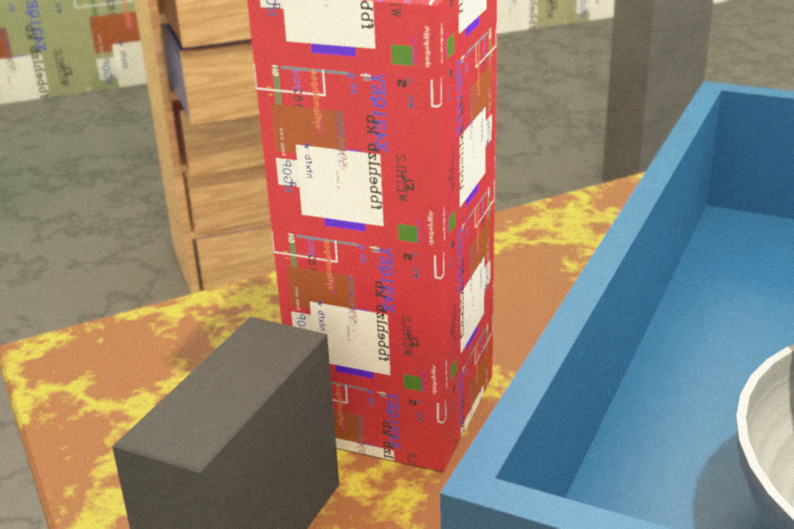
- the box at (237, 438) depth estimate (cm): 32.5
- the spot at pixel (554, 331) depth estimate (cm): 36.4
- the spot at pixel (358, 92) depth estimate (cm): 34.4
